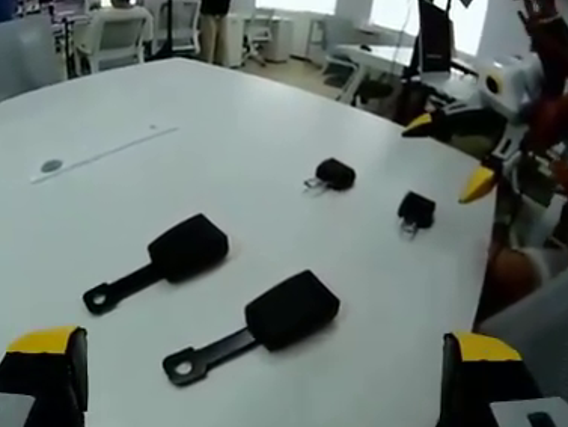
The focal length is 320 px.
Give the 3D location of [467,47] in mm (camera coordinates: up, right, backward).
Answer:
(1923, 2288, -3022)

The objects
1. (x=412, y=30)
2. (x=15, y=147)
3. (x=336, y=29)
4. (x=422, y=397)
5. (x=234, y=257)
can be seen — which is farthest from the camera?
(x=412, y=30)

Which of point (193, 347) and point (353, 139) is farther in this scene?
point (353, 139)

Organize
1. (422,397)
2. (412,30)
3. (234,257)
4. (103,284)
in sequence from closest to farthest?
(422,397) → (103,284) → (234,257) → (412,30)

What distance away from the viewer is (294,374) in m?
0.238

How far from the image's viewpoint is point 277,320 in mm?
249

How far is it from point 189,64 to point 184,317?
0.951 meters

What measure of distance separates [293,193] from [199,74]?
2.054ft

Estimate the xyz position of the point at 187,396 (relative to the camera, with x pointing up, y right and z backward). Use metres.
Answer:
(-0.142, -0.070, -0.208)

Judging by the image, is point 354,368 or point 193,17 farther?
point 193,17

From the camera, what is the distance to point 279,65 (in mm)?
3934

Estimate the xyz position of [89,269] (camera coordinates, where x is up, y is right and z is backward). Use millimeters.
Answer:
(-62, -197, -281)

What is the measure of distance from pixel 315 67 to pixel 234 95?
12.482ft

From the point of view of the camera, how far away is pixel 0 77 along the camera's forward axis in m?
0.636

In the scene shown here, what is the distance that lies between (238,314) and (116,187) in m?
0.253

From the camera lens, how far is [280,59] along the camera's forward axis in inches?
165.80

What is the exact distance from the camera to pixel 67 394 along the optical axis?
0.059 metres

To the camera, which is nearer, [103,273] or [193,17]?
[103,273]

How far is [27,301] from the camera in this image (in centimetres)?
23.0

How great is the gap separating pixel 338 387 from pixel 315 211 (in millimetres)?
230

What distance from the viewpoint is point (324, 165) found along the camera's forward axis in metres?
0.466

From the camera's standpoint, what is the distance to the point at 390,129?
68.7cm

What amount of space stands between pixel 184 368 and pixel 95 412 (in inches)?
3.29
